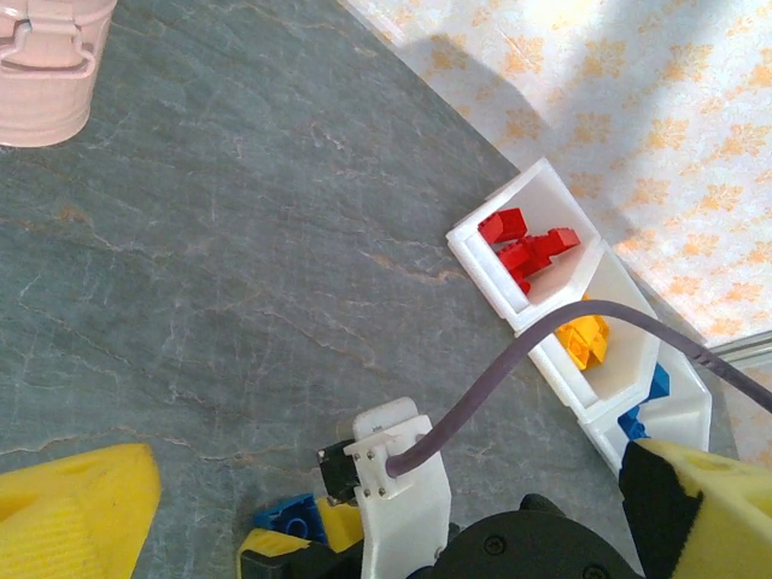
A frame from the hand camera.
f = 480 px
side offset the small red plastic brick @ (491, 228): right 11.1 centimetres
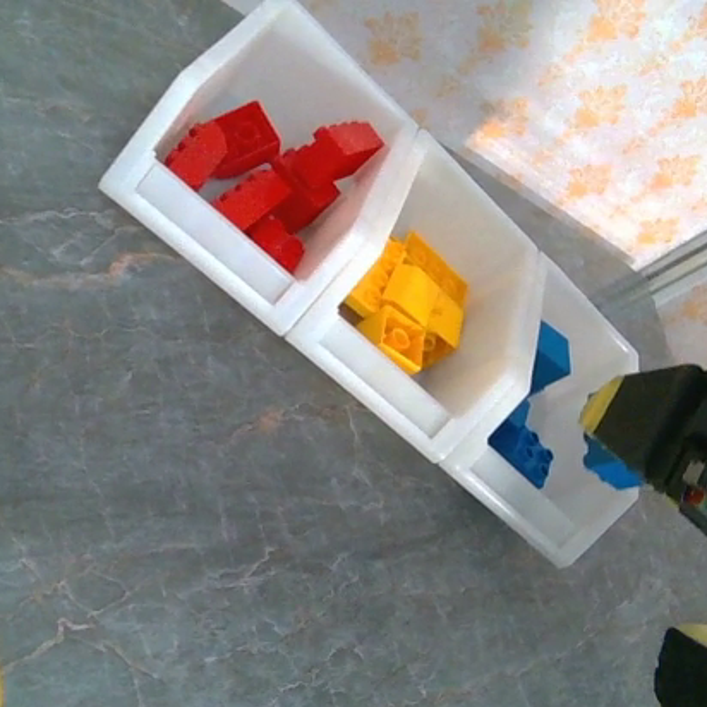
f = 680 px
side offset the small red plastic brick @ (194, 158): left 7.2 centimetres
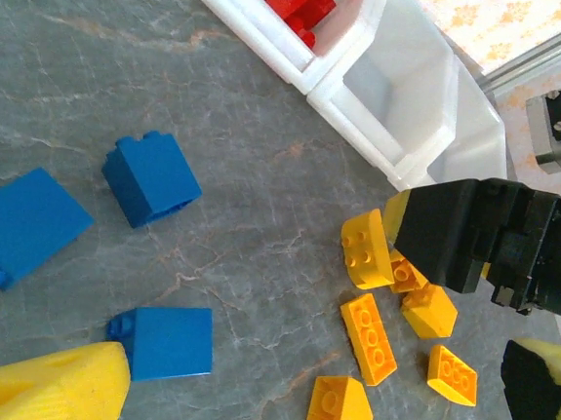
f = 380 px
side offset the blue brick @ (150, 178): left 8.4 centimetres
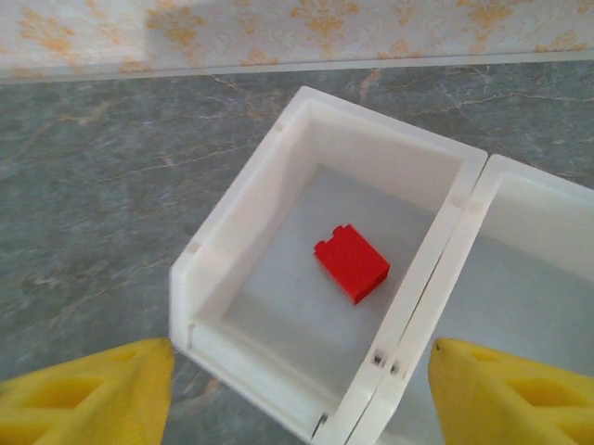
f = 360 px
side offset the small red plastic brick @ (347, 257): right 2.9 centimetres
